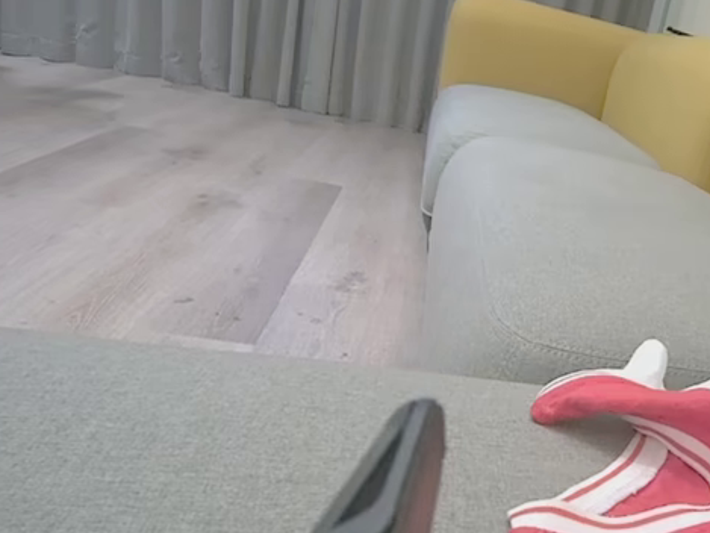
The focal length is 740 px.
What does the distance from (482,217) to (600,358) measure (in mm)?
382

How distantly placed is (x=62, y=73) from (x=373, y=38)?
3.999 ft

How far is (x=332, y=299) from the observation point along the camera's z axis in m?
1.534

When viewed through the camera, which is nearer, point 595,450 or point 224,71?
point 595,450

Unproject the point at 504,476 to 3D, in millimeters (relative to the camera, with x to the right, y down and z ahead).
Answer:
(65, 95, 327)

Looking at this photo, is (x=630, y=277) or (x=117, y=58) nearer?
(x=630, y=277)

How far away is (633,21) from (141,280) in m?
2.758

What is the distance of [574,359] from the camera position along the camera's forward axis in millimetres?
620

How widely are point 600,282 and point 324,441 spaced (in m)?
0.434

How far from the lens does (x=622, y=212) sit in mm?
989

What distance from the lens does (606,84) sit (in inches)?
103.71

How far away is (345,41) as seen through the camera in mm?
3566

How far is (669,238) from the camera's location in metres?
0.894

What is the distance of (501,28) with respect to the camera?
8.896ft

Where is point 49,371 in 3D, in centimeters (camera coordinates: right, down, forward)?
(-13.9, 5.2, 40.0)

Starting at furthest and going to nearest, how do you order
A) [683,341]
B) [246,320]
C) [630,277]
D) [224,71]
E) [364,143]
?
[224,71] → [364,143] → [246,320] → [630,277] → [683,341]

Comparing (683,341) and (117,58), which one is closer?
(683,341)

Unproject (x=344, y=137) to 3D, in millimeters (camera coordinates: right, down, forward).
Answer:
(-21, -510, 3200)

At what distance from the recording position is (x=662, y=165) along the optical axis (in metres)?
1.859

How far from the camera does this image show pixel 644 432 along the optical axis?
1.197ft

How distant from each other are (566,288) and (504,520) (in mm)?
429

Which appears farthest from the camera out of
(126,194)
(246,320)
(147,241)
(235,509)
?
(126,194)
